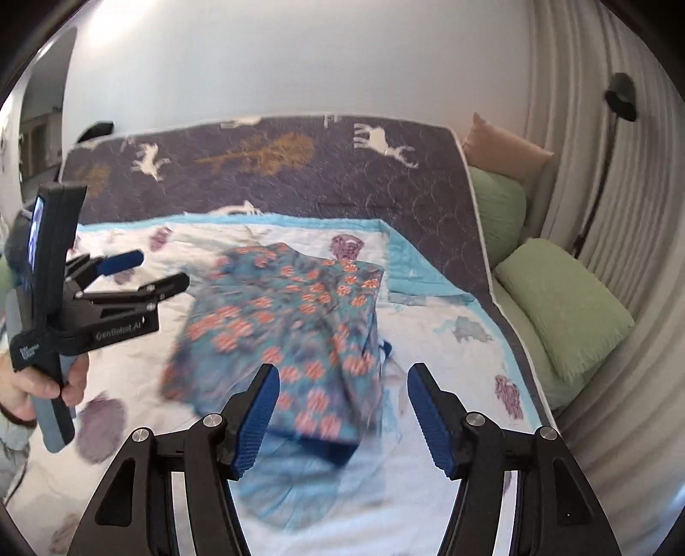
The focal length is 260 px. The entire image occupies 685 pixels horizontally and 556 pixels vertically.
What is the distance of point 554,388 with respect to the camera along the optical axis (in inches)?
21.09

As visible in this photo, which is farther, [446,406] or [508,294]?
[508,294]

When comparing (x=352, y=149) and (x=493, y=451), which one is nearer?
(x=493, y=451)

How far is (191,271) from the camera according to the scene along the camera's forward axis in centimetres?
59.7

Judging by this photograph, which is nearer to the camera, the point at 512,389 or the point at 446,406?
the point at 446,406

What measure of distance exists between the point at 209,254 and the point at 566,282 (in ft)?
3.460

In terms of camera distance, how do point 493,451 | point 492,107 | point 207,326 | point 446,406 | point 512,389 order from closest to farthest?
point 493,451 < point 446,406 < point 207,326 < point 512,389 < point 492,107

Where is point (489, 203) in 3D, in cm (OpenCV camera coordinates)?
(55.4, -37.1, 85.5)

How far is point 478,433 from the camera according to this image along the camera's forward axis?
68mm

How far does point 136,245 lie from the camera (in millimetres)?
614

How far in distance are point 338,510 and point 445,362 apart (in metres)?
0.324

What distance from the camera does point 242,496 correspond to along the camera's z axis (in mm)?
206

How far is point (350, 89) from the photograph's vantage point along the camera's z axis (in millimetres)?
839

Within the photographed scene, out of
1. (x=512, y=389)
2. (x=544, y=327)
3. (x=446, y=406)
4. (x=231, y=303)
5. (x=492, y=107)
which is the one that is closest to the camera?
(x=446, y=406)

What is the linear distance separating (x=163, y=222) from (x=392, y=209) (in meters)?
0.737

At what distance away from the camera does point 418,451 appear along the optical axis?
0.980 ft

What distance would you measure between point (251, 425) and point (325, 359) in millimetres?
171

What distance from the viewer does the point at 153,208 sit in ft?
2.380

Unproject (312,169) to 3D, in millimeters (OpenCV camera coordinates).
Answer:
(-107, -438, 803)

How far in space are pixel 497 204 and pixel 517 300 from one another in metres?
0.390

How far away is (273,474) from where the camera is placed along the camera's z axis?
235 millimetres

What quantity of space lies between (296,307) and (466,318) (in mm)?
458

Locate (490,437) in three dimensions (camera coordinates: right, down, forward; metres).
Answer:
(0.046, 0.043, 0.065)
